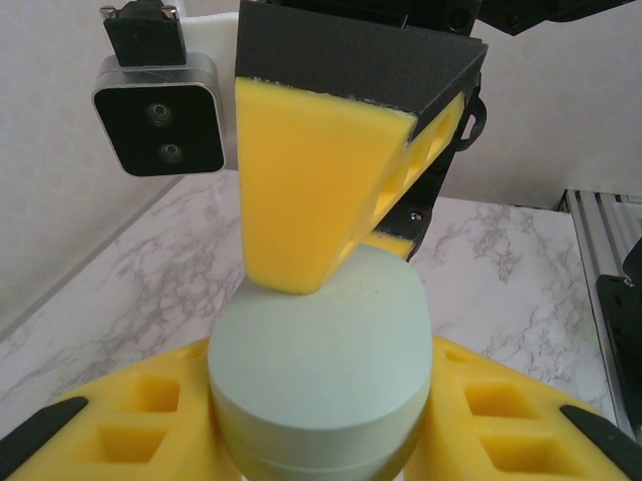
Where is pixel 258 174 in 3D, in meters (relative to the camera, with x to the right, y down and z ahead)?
(-0.011, -0.012, 0.071)

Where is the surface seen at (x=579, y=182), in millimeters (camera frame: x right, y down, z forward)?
(441, -96, 655)

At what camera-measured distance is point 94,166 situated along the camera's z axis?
24.97 inches

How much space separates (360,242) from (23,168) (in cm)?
61.0

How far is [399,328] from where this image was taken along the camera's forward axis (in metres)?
0.067

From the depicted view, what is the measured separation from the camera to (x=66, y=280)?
0.602m

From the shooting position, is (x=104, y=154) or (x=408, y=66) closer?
(x=408, y=66)

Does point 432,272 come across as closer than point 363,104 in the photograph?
No

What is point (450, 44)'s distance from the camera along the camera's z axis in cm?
8.0

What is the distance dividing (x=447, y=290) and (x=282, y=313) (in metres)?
0.482

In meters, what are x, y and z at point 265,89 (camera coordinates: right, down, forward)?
(-0.009, -0.026, 0.069)

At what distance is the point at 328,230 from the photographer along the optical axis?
0.228 feet

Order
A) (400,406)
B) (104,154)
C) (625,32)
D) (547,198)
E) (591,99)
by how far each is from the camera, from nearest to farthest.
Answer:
(400,406), (625,32), (591,99), (104,154), (547,198)

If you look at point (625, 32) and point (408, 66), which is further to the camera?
point (625, 32)

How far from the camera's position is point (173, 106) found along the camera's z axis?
0.456ft

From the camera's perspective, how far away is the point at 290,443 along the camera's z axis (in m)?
0.053

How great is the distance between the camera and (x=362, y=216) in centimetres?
7.2

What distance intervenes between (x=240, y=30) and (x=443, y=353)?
7.7cm

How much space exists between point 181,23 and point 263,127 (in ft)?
0.308

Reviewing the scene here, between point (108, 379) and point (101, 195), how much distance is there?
0.688m

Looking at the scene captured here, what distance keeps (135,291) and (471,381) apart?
1.865ft

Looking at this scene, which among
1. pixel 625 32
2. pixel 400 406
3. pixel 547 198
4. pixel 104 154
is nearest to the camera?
pixel 400 406

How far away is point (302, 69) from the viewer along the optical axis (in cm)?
7.2
